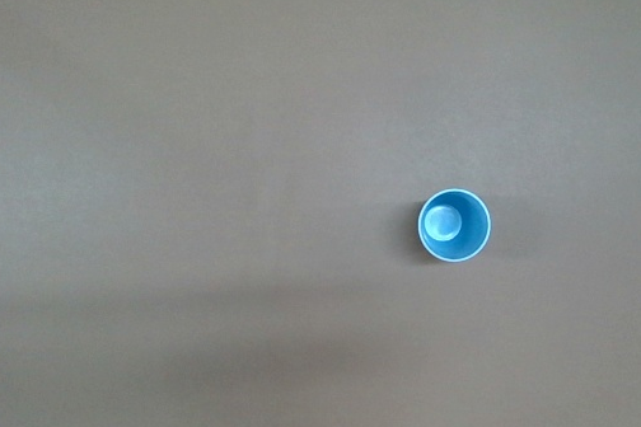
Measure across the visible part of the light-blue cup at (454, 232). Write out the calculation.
Real span ≈ 8.4 cm
Edges: (454, 188), (454, 261)
Span in the image = 261 − 188 = 73 px
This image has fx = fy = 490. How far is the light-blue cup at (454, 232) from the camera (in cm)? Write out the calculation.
Distance = focal length × real span / span in the image = 490 × 8.4 / 73 = 56.4 cm
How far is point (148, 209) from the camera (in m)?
0.645
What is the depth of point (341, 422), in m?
0.681
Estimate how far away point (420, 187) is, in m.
0.636
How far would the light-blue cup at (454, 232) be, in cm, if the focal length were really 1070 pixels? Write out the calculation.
Distance = focal length × real span / span in the image = 1070 × 8.4 / 73 = 123.1 cm
